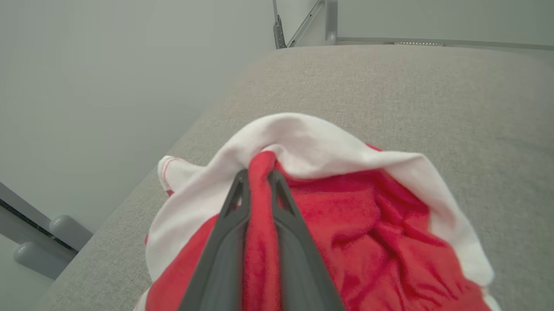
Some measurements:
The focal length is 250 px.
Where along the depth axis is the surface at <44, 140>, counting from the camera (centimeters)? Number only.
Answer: 41.3
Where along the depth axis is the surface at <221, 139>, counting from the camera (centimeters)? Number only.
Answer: 33.6
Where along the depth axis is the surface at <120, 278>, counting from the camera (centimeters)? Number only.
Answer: 20.5
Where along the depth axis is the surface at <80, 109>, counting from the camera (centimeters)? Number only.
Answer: 46.2
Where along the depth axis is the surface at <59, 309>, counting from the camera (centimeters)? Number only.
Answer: 19.2
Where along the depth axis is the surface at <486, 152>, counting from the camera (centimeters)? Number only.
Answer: 26.8
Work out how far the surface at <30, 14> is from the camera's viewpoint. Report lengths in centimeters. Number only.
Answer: 36.2
